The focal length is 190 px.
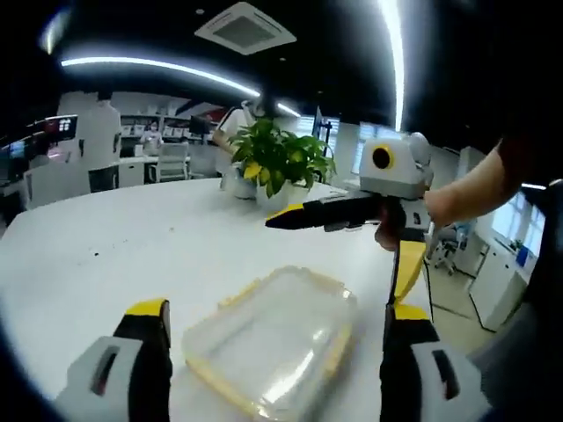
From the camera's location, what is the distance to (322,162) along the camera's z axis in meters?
0.607

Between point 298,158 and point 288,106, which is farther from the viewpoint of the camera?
point 288,106

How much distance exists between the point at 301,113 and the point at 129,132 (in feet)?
17.104

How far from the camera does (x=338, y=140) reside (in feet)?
17.360

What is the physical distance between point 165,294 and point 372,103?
5274 mm

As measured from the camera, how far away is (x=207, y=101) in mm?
4776

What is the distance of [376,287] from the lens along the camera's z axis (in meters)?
0.325

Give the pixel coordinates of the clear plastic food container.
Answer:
(270,343)

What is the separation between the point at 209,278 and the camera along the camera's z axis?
283 millimetres

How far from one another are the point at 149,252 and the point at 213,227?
19.6cm

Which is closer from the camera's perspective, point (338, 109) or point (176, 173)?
point (176, 173)

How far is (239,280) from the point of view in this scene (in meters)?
0.295

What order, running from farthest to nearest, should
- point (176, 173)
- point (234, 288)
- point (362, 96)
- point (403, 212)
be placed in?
1. point (362, 96)
2. point (176, 173)
3. point (234, 288)
4. point (403, 212)

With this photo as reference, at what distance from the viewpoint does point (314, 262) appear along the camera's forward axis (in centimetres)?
38.9

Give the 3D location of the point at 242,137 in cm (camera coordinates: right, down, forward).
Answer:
(-12.3, -27.4, 58.4)

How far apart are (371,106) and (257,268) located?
5.301m

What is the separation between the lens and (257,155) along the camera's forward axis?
1.867 ft

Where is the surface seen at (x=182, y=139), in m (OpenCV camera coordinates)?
(-2.860, -2.351, 4.663)

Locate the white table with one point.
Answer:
[106, 251]

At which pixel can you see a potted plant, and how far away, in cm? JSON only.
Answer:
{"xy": [280, 163], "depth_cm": 57.2}
